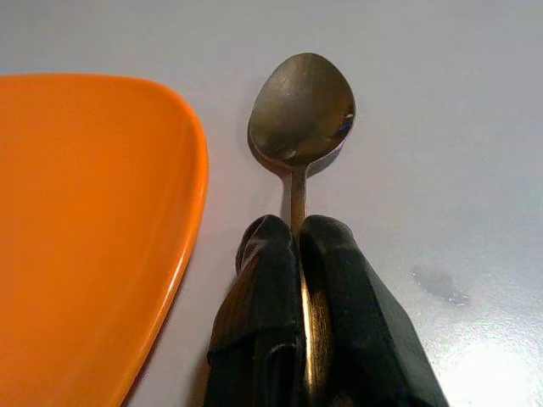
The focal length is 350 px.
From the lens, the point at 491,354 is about 9.0 cm away.
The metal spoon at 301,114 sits 12.6 cm from the camera.
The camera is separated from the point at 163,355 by 10.4 cm.
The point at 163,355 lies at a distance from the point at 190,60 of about 13.9 cm.
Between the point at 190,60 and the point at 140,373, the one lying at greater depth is the point at 190,60.
